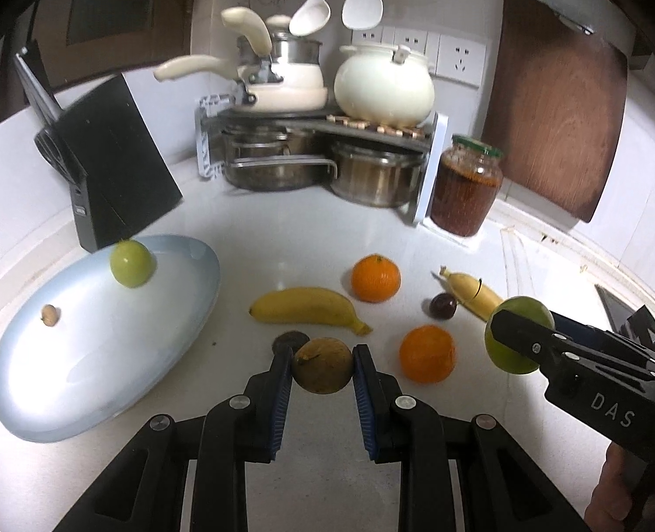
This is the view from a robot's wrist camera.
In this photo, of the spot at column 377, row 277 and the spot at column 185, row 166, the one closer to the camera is the spot at column 377, row 277.
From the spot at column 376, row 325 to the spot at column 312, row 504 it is 0.16 metres.
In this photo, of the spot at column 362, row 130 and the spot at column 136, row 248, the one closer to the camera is the spot at column 136, row 248.
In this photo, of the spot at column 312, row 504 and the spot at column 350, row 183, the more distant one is the spot at column 350, row 183.
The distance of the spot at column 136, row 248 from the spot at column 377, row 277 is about 0.24 metres.
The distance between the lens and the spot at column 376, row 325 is 0.23 metres.
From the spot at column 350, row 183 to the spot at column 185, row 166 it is 0.33 metres.
